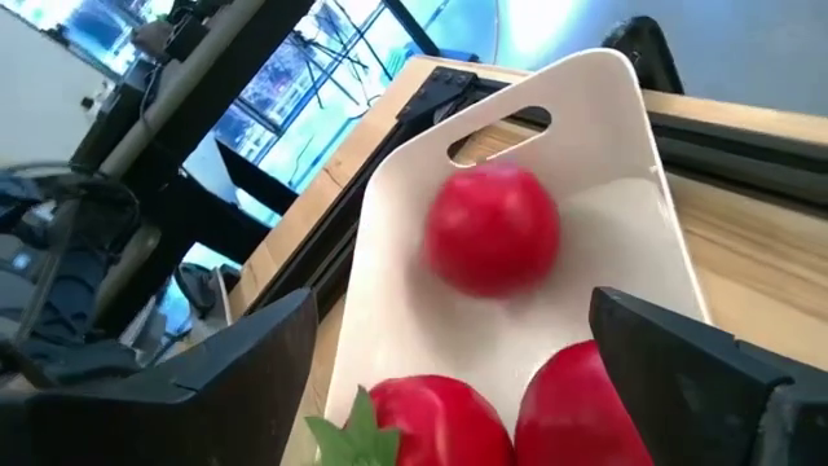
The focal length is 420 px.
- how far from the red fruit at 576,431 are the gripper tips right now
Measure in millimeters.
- 47 millimeters
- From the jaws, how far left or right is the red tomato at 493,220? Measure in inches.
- right: 0.8 inches
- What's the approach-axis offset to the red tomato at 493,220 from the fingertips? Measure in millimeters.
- 80 millimeters
